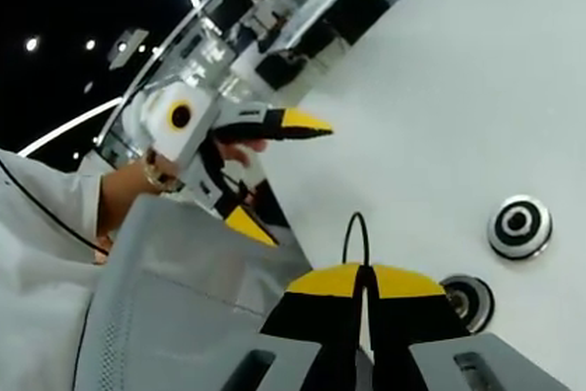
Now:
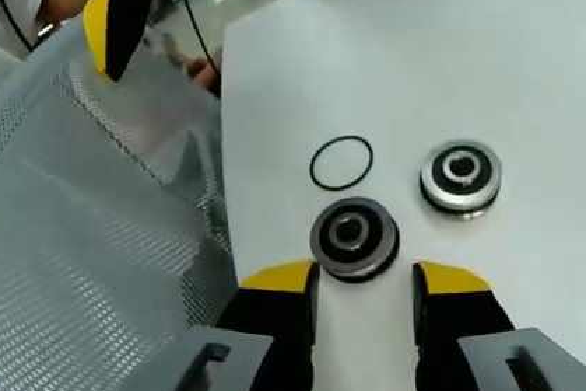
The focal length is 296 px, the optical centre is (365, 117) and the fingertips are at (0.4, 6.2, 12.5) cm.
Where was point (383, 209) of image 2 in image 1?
[470, 277]
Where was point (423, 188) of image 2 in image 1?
[494, 248]
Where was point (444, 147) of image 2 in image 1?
[497, 211]
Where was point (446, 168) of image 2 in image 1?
[506, 228]
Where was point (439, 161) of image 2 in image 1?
[499, 224]
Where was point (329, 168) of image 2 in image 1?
[412, 259]
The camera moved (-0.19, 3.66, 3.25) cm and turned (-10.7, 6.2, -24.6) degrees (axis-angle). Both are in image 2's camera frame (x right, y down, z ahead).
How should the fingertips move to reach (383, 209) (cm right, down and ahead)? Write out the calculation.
Same point in image 1: (470, 277)
Lens distortion: too large to triangulate
Depth ≈ 13.9 cm
Right of the camera ≈ 0.9 cm
Down from the camera ≈ 4.5 cm
From the fingertips = (right, down, depth) - fingertips = (0.9, 4.5, 13.9) - (0.4, 6.2, 12.5) = (0.5, -1.7, 1.4) cm
If I closed now, would that point be between the fingertips? maybe
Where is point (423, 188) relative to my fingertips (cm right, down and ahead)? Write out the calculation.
Same point in image 1: (494, 248)
Lens distortion: too large to triangulate
Depth ≈ 14.8 cm
Right of the camera ≈ 3.0 cm
Down from the camera ≈ 3.7 cm
From the fingertips = (right, down, depth) - fingertips = (3.0, 3.7, 14.8) - (0.4, 6.2, 12.5) = (2.6, -2.5, 2.3) cm
If I closed now, would that point be between the fingertips? no
